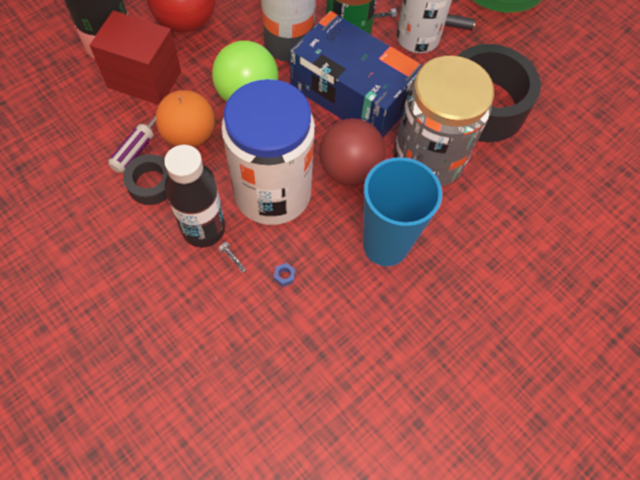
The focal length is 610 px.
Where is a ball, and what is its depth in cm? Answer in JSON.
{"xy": [351, 151], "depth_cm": 60.4}
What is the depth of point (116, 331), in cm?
58.3
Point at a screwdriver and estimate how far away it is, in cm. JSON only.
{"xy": [132, 146], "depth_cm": 64.8}
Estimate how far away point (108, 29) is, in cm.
65.2
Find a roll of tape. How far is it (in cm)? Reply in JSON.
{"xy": [140, 169], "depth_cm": 64.8}
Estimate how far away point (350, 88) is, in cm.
64.1
